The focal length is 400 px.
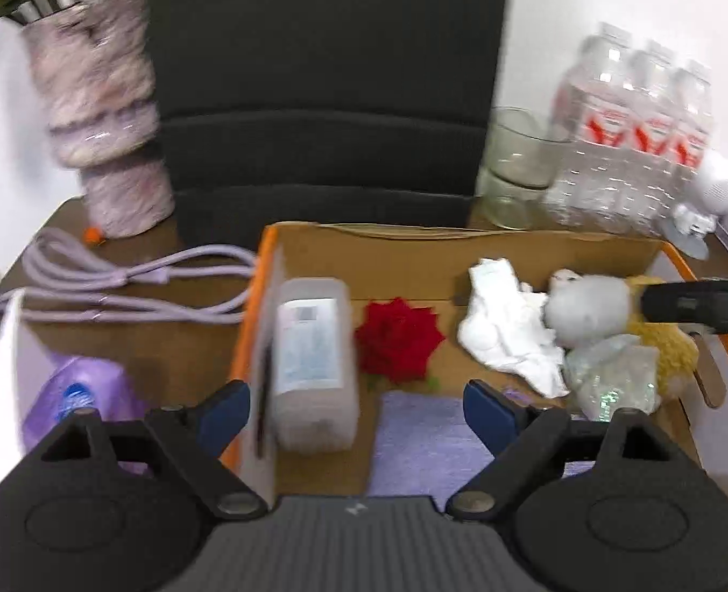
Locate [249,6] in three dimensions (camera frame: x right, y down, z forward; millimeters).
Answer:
(-77, -195, 211)

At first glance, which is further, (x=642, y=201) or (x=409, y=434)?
(x=642, y=201)

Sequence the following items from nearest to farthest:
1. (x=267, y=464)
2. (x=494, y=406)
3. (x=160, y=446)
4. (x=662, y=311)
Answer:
(x=160, y=446), (x=494, y=406), (x=662, y=311), (x=267, y=464)

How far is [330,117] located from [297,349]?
0.565 feet

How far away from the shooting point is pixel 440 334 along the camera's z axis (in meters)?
0.267

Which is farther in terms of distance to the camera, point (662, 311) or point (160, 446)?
point (662, 311)

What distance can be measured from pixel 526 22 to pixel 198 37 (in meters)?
0.295

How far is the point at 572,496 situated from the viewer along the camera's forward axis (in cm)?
5.7

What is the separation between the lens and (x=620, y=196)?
387mm

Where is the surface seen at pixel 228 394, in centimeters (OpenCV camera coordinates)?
(-4.4, 3.2, 12.3)

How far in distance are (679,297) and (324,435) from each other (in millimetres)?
189

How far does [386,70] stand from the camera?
24.7 cm

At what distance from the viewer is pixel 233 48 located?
23.1 cm

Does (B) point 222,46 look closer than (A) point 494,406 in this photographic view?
No

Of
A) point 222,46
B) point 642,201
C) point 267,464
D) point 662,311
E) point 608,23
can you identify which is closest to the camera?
point 662,311

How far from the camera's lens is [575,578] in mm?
38

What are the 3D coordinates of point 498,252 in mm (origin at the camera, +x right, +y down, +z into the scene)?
(99, -32, 283)

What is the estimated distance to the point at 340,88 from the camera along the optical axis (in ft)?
0.842

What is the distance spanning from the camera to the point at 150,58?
0.738ft

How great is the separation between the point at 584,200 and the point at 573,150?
0.077 metres

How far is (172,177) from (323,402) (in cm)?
22.9

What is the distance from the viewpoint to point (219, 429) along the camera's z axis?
0.113m

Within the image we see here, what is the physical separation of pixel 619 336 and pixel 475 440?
0.117 m
